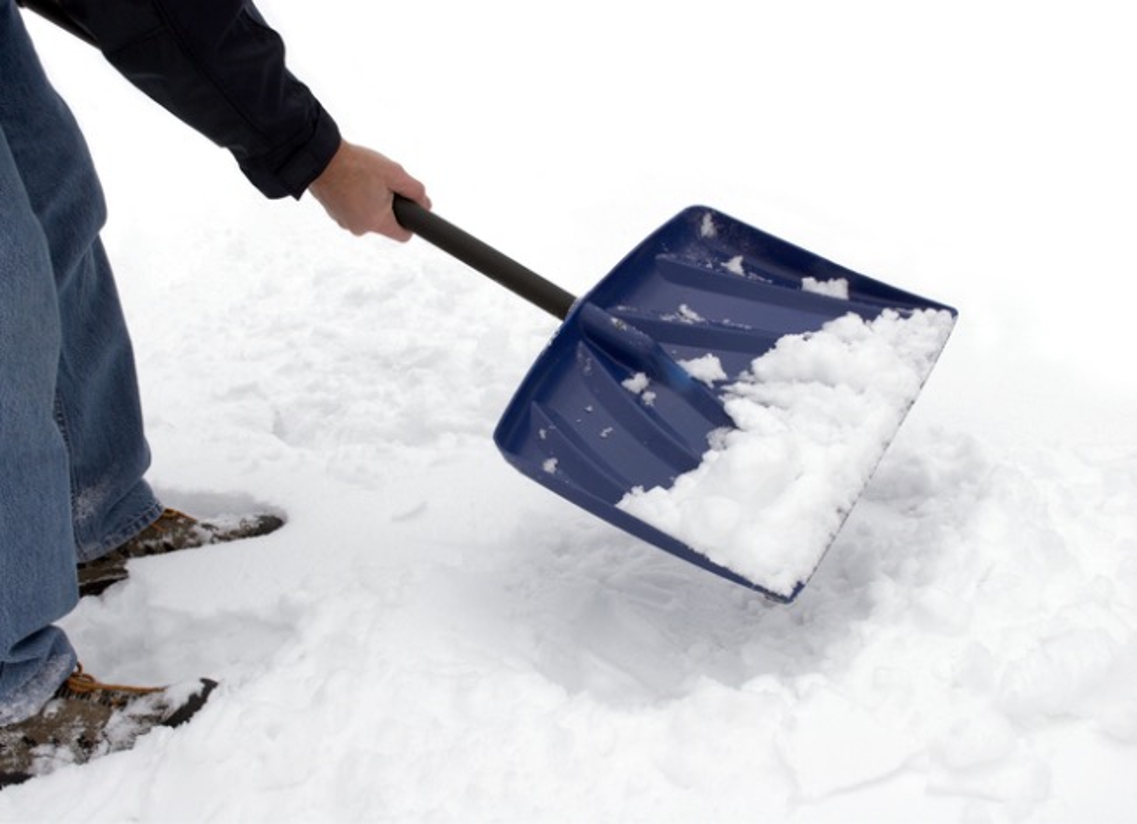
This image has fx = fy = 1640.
Q1. What's the distance from my viewpoint to the snow shovel at (690, 392), in m? Use a full sentence.
A1. In camera coordinates, the snow shovel at (690, 392) has a depth of 1.85 m.

Q2. How far is the blue shovel blade at (651, 340) away from the shovel shaft at (483, 258), in m? Use a full sentence.
A2. Taking depth into account, the blue shovel blade at (651, 340) and the shovel shaft at (483, 258) are 0.22 m apart.

Q3. Give the depth of the shovel shaft at (483, 258) relative to the camera. Answer in m. Use a full sentence.
A3. The z-distance from the camera to the shovel shaft at (483, 258) is 1.89 m.

Q4. Depth to the blue shovel blade at (651, 340), please. Answer in m. Use a full sentence.
A4. The depth of the blue shovel blade at (651, 340) is 1.87 m.

Q5. How far does the brown boot at (170, 541) lie from the point of view of this shot, in m? Use a full sentence.
A5. From the lens, the brown boot at (170, 541) is about 1.95 m away.

